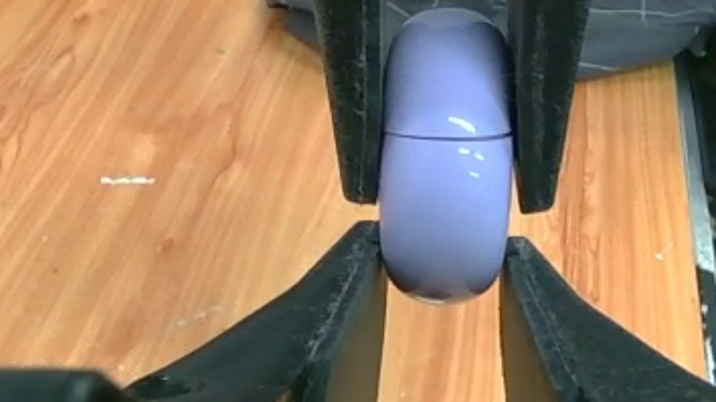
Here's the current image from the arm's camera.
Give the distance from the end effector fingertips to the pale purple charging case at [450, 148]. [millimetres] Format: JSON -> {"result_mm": 43}
